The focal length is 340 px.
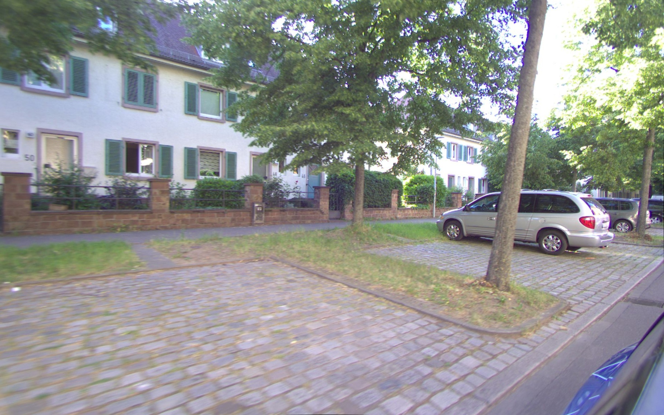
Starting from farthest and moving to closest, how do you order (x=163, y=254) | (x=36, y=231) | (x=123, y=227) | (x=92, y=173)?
(x=92, y=173), (x=123, y=227), (x=36, y=231), (x=163, y=254)

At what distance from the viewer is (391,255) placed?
321 inches

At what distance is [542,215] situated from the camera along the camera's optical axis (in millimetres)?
9703

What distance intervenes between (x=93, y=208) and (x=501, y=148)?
59.9 feet

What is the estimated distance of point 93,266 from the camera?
18.7ft

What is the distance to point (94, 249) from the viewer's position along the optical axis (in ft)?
21.6

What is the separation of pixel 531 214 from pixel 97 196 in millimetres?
13741

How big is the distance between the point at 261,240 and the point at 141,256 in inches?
109

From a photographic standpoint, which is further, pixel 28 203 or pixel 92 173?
pixel 92 173

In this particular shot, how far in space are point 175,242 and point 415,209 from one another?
14280 millimetres

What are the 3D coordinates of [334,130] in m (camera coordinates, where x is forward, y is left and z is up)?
(8.69, -0.19, 1.79)

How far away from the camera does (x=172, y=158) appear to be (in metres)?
14.8

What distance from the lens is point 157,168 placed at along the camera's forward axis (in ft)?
47.3

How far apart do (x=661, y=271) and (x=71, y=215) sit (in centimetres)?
1466

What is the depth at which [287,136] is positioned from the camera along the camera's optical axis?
8.45 meters

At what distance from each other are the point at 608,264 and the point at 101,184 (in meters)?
16.2

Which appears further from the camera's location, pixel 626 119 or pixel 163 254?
pixel 626 119

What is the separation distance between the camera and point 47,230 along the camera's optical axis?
9004mm

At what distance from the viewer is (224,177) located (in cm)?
1629

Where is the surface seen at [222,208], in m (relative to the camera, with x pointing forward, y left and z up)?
(12.06, 3.70, -0.16)

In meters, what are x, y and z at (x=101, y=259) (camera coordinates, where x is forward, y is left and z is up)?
(6.19, 4.07, -0.98)

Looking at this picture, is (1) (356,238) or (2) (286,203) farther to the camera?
(2) (286,203)

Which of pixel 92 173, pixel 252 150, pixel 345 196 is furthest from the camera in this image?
pixel 252 150
